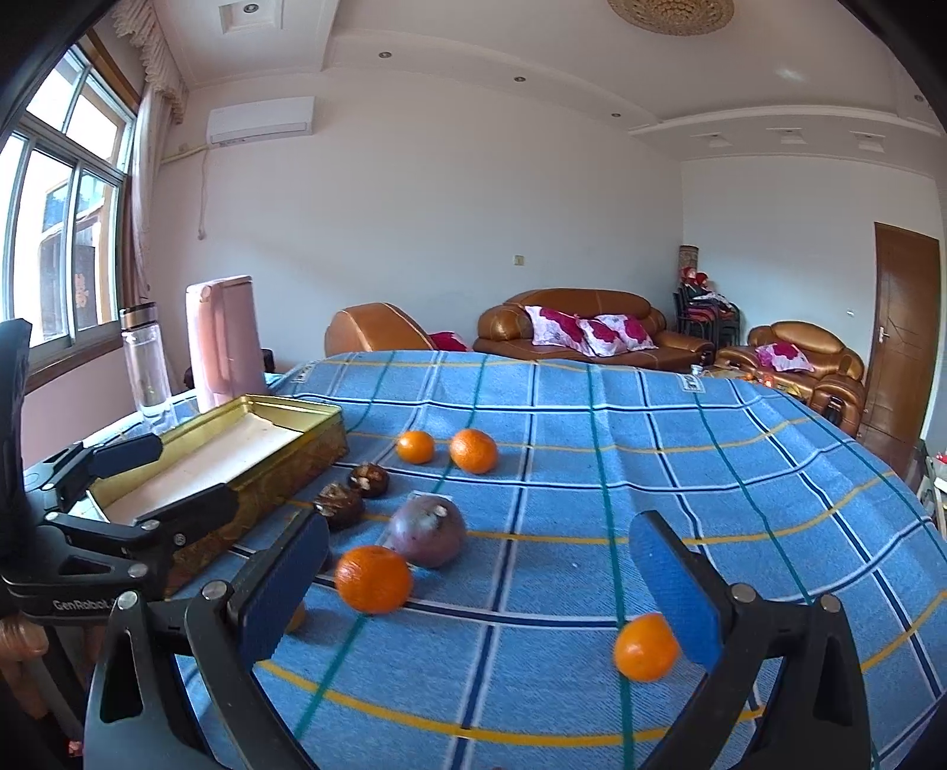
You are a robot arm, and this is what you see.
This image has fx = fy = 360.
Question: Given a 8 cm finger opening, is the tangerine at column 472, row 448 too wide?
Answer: No

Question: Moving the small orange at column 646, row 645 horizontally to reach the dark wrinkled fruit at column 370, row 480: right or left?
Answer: Left

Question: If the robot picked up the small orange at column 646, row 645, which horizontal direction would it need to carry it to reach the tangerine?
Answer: Left

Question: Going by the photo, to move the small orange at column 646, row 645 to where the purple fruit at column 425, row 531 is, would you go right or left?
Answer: Left

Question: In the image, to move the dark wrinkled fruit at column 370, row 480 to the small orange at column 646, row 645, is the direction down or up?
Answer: Down

